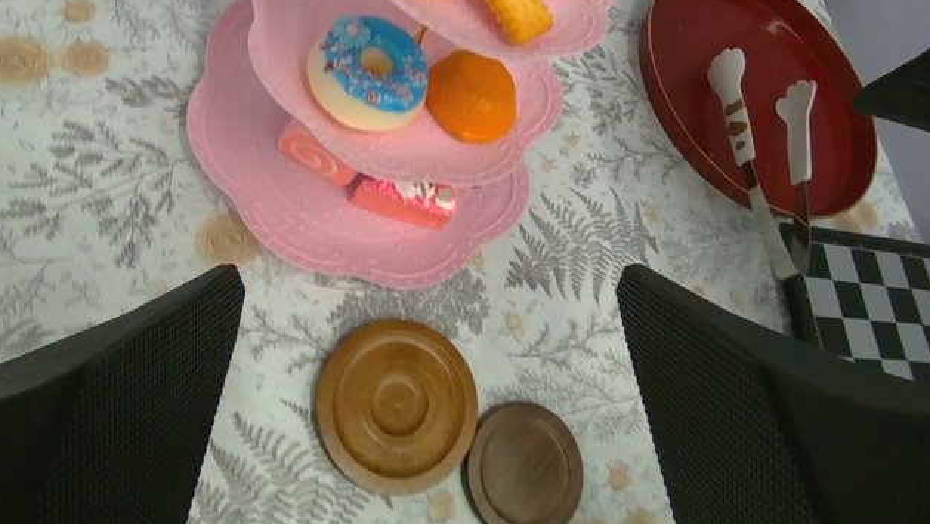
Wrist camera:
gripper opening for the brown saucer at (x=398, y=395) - 108 mm.
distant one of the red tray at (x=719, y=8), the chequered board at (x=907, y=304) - The red tray.
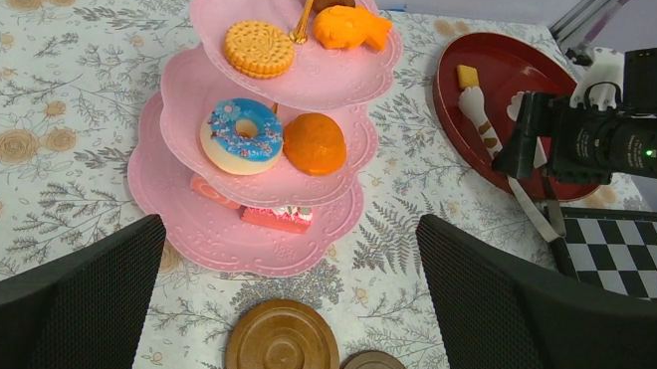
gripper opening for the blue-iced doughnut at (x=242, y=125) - 66 mm.
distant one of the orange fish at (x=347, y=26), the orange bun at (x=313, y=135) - The orange bun.
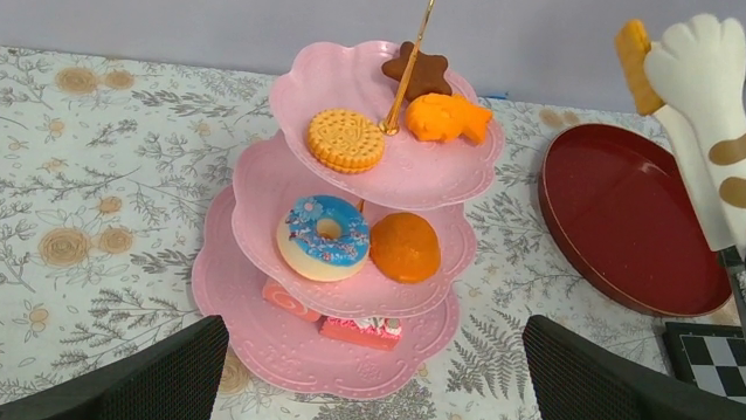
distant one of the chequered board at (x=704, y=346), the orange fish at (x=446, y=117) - The chequered board.
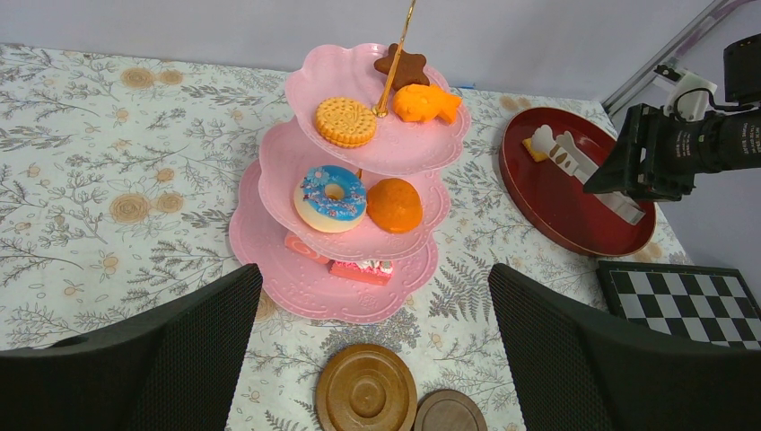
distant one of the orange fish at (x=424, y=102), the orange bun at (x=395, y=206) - The orange bun.
